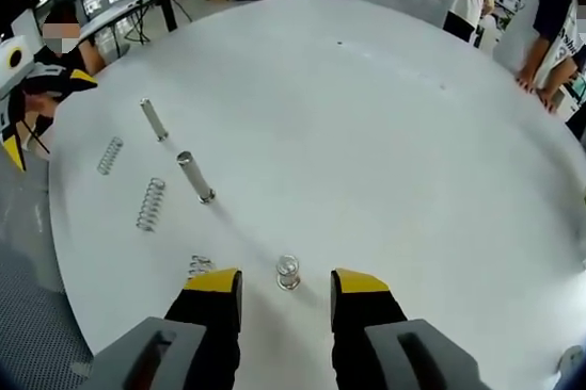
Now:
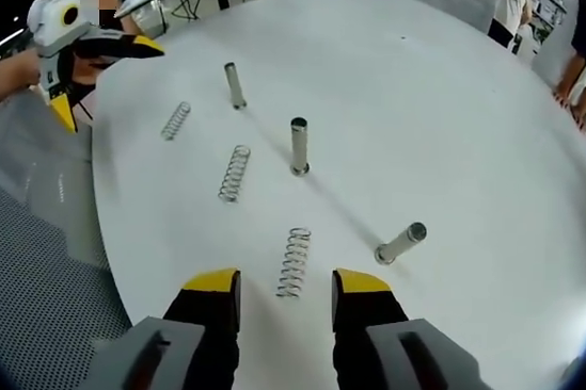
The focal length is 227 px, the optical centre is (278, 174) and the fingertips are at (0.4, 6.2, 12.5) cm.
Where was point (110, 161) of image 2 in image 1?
[62, 194]
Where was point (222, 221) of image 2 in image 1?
[142, 249]
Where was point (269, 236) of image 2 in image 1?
[177, 262]
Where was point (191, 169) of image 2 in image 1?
[119, 202]
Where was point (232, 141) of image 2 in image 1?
[152, 173]
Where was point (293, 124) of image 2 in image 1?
[179, 158]
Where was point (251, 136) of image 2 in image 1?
[169, 167]
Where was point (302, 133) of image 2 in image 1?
[191, 166]
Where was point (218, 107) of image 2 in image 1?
[145, 138]
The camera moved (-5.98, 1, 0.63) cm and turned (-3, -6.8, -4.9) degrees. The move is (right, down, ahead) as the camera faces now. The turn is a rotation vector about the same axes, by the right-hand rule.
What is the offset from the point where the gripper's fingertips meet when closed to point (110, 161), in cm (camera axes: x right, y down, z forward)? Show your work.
Match in image 1: (62, 194)
Lens distortion: too large to triangulate
Estimated depth: about 23.1 cm
Right of the camera: about -21.4 cm
Down from the camera: about -1.7 cm
From the fingertips = (right, down, depth) - fingertips = (-21.4, -1.7, 23.1) - (0.4, 6.2, 12.5) = (-21.8, -7.9, 10.6) cm
Would closing now pinch that exact spot? no
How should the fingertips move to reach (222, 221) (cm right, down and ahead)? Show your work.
Match in image 1: (142, 249)
Lens distortion: too large to triangulate
Estimated depth: about 17.6 cm
Right of the camera: about -4.5 cm
Down from the camera: about 3.7 cm
From the fingertips = (right, down, depth) - fingertips = (-4.5, 3.7, 17.6) - (0.4, 6.2, 12.5) = (-4.9, -2.5, 5.1) cm
Would closing now pinch that exact spot? no
